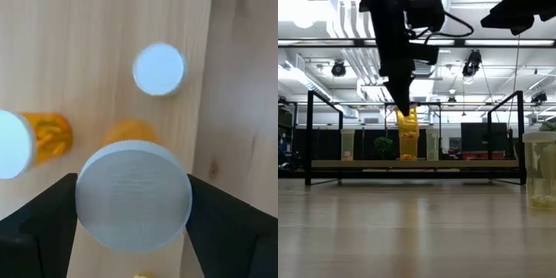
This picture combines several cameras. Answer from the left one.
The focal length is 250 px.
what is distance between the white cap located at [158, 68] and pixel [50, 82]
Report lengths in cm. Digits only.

11.7

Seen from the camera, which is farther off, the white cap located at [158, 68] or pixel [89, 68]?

pixel [89, 68]

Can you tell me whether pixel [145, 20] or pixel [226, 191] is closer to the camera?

pixel [145, 20]

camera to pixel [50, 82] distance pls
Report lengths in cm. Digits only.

20.9

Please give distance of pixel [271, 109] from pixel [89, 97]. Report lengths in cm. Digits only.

15.2

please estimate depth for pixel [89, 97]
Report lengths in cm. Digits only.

20.4

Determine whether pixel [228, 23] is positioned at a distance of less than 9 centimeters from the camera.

Nope

